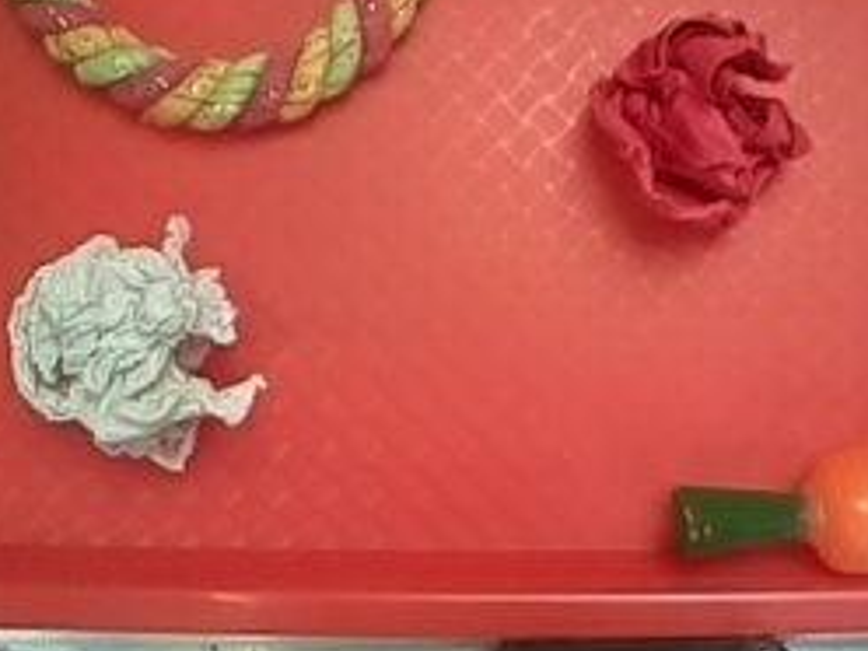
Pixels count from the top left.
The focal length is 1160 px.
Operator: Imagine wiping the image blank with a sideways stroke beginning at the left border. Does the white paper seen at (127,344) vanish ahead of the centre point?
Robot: Yes
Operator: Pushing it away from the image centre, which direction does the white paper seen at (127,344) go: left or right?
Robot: Left
